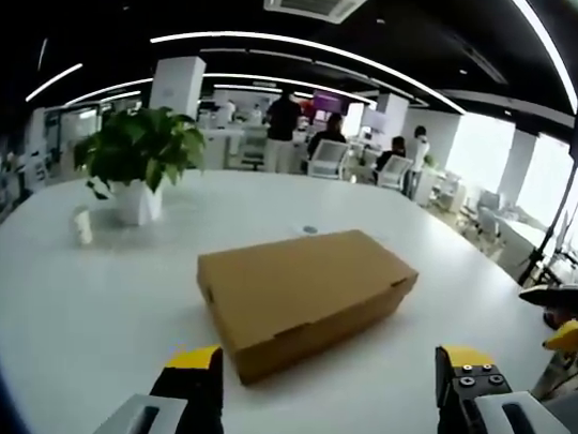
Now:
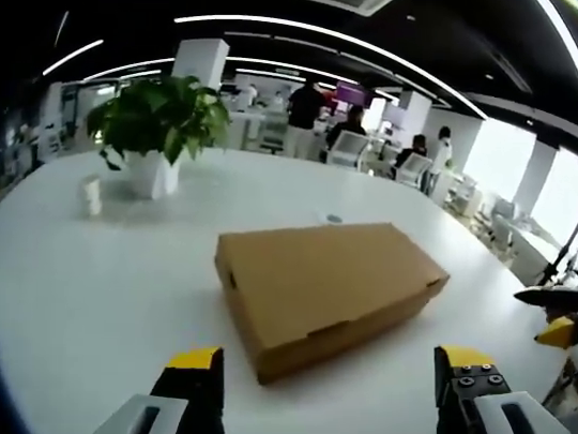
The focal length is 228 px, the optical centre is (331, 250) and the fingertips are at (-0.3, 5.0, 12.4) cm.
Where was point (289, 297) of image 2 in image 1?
[259, 305]
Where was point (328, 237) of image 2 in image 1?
[301, 248]
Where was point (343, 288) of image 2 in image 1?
[309, 294]
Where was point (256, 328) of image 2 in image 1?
[230, 332]
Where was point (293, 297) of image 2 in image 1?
[263, 305]
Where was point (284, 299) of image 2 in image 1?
[255, 307]
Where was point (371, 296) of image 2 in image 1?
[339, 298]
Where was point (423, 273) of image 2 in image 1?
[390, 274]
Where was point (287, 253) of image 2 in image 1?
[258, 267]
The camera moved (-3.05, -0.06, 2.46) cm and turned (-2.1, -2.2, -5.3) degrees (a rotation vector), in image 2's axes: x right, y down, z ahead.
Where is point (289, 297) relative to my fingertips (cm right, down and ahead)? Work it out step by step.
Same point in image 1: (259, 305)
Lens distortion: too large to triangulate
Depth ≈ 20.3 cm
Right of the camera = (x - centre x) × depth / focal length = (289 - 331) × 20.3 / 228 = -3.7 cm
Down from the camera = (y - centre y) × depth / focal length = (297 - 250) × 20.3 / 228 = 4.2 cm
Offset = (right, down, depth) - fingertips = (-3.7, 4.2, 20.3) - (-0.3, 5.0, 12.4) = (-3.4, -0.8, 7.9) cm
Is that point where the fingertips would close? no
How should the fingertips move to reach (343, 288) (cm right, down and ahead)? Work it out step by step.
Same point in image 1: (309, 294)
Lens distortion: small
Corrected for the turn = (309, 294) rotated by (2.1, 2.2, 5.3) degrees = (314, 283)
Disparity in x = 314 - 343 = -29 px
Pixels from centre = 314 - 331 = -17 px
Depth = (focal length × move right - pixels from centre × move ahead) / disparity = (228 × (-3.05) - (-17) × 2.46) / (-29) = (-695.4 - (-41.82)) / (-29) = -653.58 / (-29) = 22.5 cm
Right of the camera = (x - centre x) × depth / focal length = (343 - 331) × 22.5 / 228 = 1.2 cm
Down from the camera = (y - centre y) × depth / focal length = (288 - 250) × 22.5 / 228 = 3.8 cm
Offset = (right, down, depth) - fingertips = (1.2, 3.8, 22.5) - (-0.3, 5.0, 12.4) = (1.5, -1.2, 10.1) cm
Is that point where the fingertips would close? no
